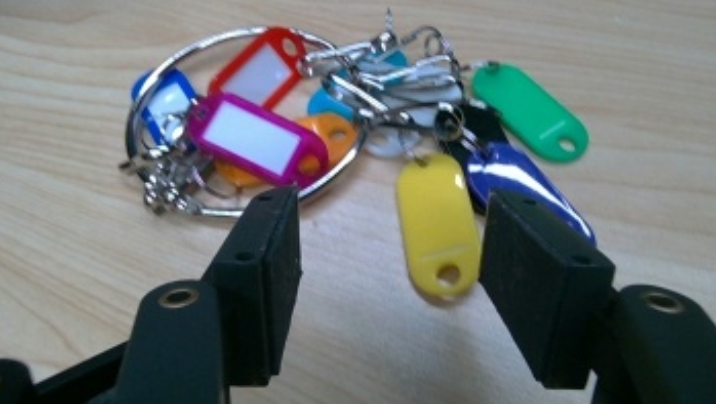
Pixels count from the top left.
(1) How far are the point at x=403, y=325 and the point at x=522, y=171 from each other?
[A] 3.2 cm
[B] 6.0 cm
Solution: B
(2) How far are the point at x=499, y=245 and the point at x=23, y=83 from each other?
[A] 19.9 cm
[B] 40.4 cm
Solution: A
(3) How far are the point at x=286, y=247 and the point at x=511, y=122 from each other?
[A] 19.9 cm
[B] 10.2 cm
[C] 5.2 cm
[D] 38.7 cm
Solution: B
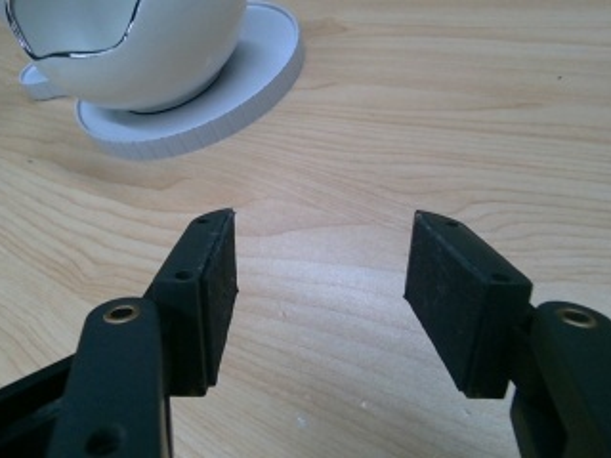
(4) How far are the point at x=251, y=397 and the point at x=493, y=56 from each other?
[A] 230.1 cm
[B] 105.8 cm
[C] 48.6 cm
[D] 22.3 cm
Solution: D
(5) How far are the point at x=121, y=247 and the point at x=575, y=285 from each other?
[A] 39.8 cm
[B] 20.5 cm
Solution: B
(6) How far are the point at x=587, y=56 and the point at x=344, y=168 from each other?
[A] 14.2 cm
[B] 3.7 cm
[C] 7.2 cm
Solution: A
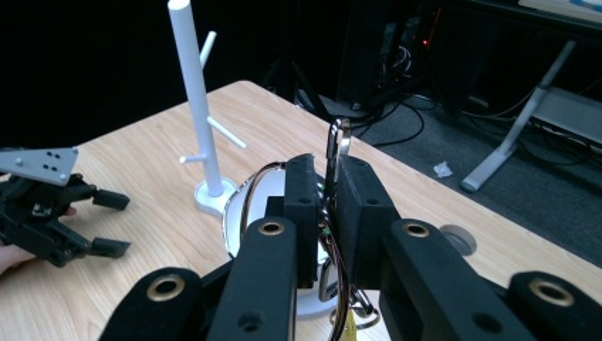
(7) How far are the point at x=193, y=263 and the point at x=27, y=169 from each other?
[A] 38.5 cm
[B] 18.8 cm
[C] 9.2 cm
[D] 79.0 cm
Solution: B
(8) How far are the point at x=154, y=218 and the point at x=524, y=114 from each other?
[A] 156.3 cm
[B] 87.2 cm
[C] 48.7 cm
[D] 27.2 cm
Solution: A
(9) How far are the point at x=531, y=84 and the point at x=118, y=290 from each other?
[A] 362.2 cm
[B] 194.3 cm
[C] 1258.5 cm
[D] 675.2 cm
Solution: B
